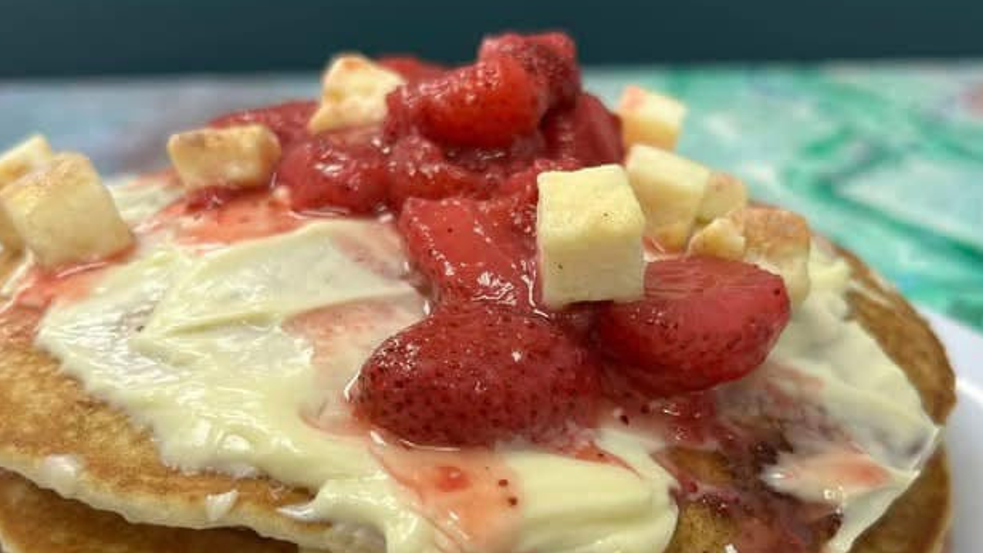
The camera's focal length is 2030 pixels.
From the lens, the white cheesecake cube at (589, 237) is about 26.0 centimeters away.
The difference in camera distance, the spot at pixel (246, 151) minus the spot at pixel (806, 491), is 4.2 centimeters.
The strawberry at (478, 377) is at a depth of 25.1 centimeters.
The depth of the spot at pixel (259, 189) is 31.2 centimeters.
